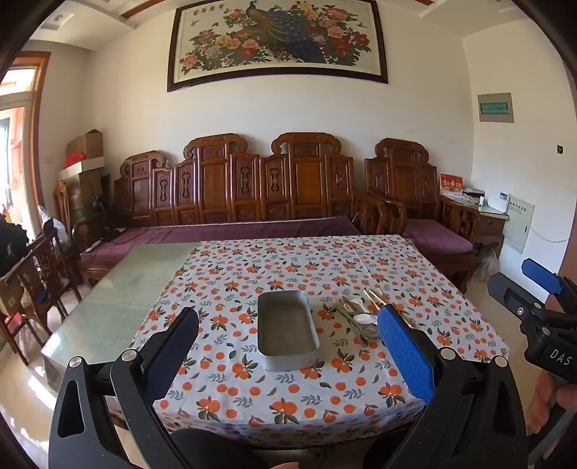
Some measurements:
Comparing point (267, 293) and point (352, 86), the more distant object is point (352, 86).
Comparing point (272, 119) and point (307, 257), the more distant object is point (272, 119).
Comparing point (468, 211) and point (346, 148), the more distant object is point (346, 148).
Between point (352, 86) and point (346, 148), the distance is 55cm.
